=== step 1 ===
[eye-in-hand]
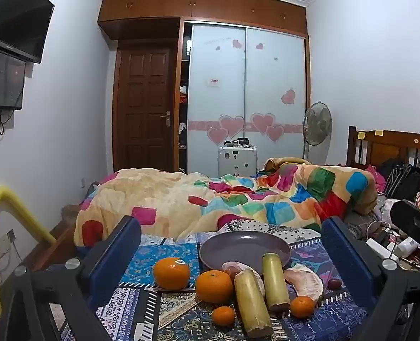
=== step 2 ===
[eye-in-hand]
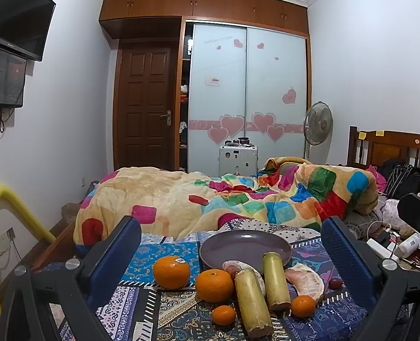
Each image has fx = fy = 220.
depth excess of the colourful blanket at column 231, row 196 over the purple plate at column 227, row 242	0.47 m
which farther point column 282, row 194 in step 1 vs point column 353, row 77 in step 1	point column 353, row 77 in step 1
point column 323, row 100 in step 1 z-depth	2.06 m
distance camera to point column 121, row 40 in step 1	2.48 m
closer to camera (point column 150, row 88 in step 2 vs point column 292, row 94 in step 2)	point column 292, row 94 in step 2
